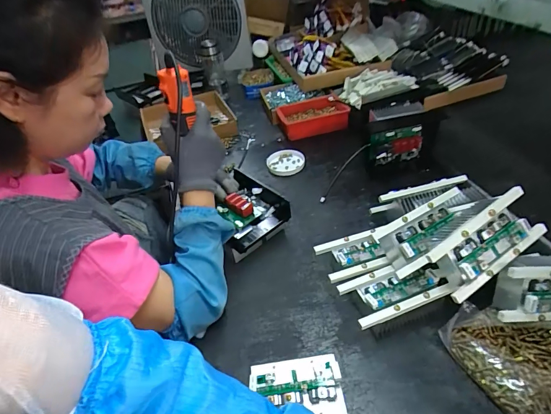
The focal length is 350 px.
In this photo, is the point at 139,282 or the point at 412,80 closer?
the point at 139,282

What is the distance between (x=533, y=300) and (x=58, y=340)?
1.870 ft

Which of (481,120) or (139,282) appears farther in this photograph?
(481,120)

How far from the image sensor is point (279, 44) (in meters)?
1.716

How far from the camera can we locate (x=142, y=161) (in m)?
0.812

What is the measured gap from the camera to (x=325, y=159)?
1.012 m

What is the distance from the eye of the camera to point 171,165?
815mm

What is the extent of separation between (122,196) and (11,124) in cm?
51.6

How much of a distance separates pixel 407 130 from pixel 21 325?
2.774 feet

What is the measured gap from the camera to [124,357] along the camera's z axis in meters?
0.255

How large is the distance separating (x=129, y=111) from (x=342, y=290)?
1.120 m

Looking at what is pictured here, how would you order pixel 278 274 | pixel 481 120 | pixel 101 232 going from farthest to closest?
1. pixel 481 120
2. pixel 278 274
3. pixel 101 232

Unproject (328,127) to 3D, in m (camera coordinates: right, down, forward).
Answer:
(0.165, -0.249, 1.103)

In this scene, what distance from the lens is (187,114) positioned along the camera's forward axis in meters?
0.562

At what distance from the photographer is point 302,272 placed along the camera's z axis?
2.267 feet

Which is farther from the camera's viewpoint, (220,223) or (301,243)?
(301,243)

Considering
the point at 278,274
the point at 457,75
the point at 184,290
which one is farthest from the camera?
the point at 457,75

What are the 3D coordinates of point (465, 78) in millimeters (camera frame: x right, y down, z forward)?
(666, -449, 1233)

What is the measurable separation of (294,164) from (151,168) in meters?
0.385

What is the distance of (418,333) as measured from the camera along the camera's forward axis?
1.877ft

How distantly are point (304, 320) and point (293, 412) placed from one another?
306 mm

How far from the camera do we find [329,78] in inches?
48.65

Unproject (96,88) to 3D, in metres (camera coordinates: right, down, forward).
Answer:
(-0.239, -0.159, 0.473)
